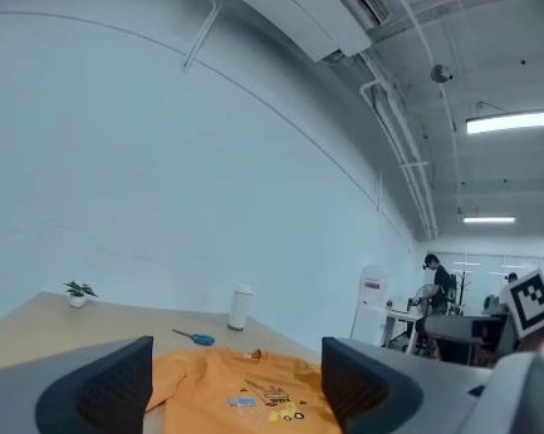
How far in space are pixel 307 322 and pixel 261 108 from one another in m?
1.629

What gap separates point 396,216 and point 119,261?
397.5 cm

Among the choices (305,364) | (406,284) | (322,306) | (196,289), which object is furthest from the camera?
(406,284)

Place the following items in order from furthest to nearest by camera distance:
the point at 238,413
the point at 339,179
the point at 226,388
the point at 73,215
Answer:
the point at 339,179 > the point at 73,215 > the point at 226,388 > the point at 238,413

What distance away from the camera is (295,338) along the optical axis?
1.270m

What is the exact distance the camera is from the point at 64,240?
46.9cm

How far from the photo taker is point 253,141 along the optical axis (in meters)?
1.169

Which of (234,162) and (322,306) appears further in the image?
(322,306)

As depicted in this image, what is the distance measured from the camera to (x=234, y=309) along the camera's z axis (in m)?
0.711

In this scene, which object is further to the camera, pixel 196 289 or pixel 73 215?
pixel 196 289

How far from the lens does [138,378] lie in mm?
46

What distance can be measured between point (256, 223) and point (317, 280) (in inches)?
29.78

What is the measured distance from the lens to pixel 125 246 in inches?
24.89

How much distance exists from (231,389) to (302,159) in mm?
1471

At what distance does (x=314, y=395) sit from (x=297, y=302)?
101.5 centimetres

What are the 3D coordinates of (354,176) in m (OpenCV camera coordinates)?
(0.937, -0.473, 2.140)

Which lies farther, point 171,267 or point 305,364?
point 171,267

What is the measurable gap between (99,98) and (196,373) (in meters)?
1.128

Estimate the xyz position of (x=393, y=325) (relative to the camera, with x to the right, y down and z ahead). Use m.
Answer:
(2.489, 2.011, 3.131)

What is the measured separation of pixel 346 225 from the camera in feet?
6.185

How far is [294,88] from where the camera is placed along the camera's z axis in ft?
5.154

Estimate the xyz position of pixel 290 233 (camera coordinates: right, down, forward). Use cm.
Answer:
(13.1, 11.5, 131.4)

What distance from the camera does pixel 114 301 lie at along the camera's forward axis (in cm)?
56.3
